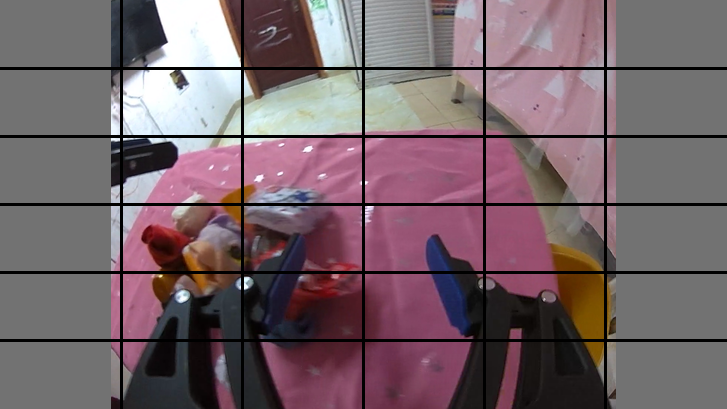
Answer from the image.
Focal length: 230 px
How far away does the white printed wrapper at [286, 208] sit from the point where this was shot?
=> 16.8 cm.
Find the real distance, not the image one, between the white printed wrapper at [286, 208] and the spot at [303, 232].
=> 2.3 cm.
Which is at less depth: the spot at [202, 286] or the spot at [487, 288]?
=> The spot at [487, 288].
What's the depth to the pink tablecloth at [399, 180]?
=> 22.1 cm.
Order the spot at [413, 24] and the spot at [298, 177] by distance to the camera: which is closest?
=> The spot at [298, 177].
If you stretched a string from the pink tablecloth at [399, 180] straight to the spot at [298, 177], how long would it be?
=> 11.0 cm.
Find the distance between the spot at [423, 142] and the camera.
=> 24.7 cm.
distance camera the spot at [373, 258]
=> 17.8 cm.
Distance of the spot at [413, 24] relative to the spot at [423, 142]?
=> 199.0 cm.
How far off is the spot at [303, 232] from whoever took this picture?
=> 17.5 cm.
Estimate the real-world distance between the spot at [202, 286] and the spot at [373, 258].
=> 14.6 cm.
